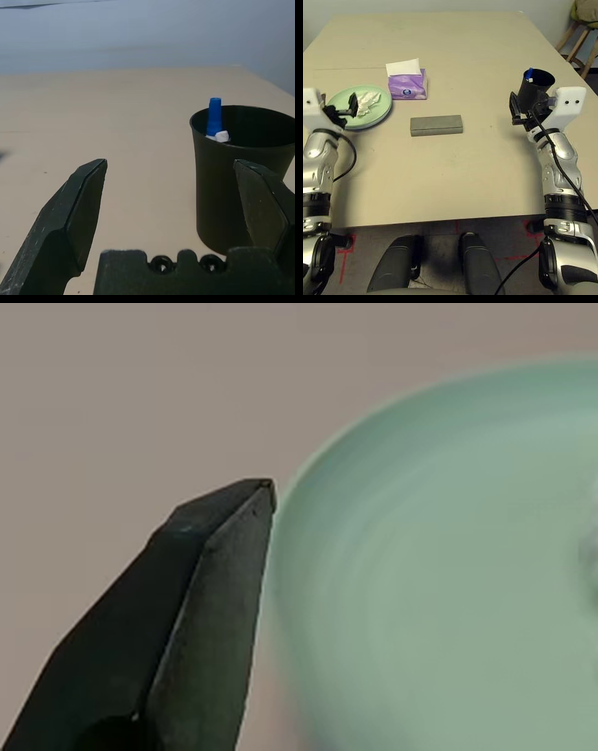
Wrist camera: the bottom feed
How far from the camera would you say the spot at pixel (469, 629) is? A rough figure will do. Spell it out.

Twenty centimetres.

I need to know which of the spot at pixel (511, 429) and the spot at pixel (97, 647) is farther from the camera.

The spot at pixel (511, 429).

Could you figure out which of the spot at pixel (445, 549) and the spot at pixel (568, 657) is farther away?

The spot at pixel (445, 549).

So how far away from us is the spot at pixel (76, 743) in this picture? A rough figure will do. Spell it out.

Eight centimetres.

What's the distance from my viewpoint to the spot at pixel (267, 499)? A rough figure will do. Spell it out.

Twelve centimetres.

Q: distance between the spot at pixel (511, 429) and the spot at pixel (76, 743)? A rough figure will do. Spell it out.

Nineteen centimetres.

